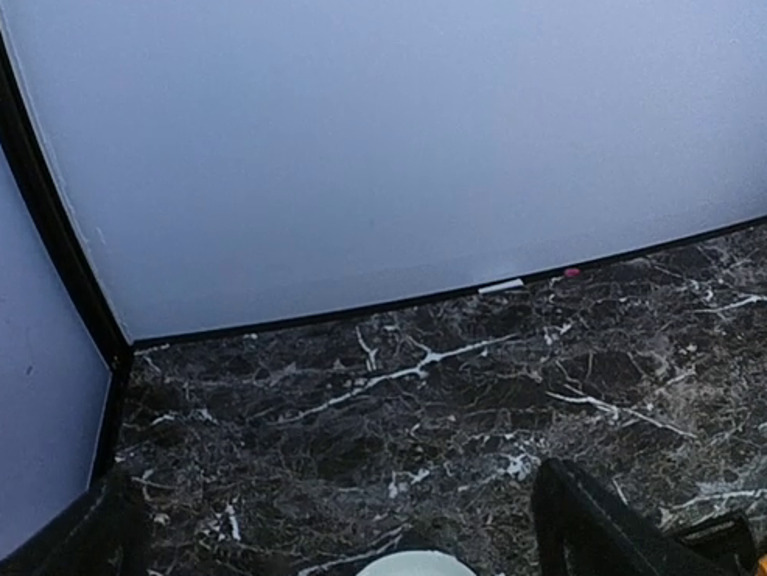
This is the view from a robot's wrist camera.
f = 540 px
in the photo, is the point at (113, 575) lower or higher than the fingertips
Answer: Lower.
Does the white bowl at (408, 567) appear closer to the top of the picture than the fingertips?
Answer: No.
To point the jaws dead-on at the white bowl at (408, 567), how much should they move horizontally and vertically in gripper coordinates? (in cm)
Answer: 5.2 cm to the right, 27.5 cm down.
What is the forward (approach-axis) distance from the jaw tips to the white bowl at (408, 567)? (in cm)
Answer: 13.2 cm.
